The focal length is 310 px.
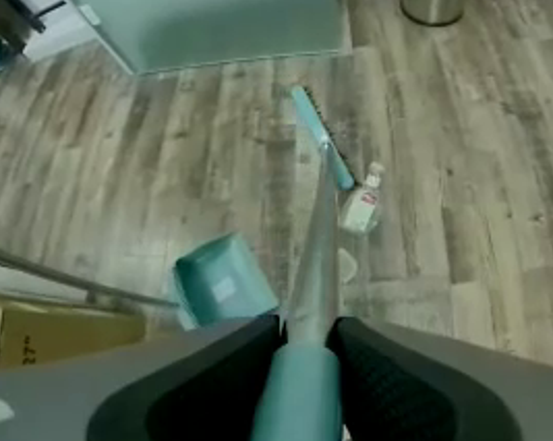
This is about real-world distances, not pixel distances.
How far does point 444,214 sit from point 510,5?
943 mm

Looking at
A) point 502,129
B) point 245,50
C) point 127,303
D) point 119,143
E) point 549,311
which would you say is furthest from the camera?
point 119,143

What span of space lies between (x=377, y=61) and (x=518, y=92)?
1.576 ft

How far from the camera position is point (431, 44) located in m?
0.883

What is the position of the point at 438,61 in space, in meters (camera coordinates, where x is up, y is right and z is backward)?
(0.519, 0.534, -0.860)

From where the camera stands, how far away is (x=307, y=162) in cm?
89.1

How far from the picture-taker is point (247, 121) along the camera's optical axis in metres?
0.988

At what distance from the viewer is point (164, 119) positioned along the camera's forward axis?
3.577 feet

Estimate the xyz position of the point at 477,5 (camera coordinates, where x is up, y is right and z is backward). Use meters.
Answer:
(0.812, 0.768, -0.872)

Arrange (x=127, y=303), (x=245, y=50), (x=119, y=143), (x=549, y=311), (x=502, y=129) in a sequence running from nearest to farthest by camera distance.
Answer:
(x=549, y=311), (x=502, y=129), (x=127, y=303), (x=245, y=50), (x=119, y=143)

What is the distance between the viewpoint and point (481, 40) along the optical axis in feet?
2.741

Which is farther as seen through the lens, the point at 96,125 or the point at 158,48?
the point at 96,125

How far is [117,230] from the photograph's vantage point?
1.011 m

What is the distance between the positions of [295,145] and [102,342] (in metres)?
0.741

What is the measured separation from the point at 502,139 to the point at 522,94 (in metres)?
0.204

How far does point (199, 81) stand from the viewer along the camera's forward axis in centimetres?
109.8

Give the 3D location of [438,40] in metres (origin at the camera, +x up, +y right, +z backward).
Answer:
(0.617, 0.559, -0.880)

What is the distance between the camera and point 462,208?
2.419ft

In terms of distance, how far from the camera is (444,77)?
0.840m

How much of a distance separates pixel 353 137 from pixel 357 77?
232mm

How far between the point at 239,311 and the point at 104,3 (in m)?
1.079

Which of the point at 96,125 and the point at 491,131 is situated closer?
the point at 491,131

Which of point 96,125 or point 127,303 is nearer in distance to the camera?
point 127,303
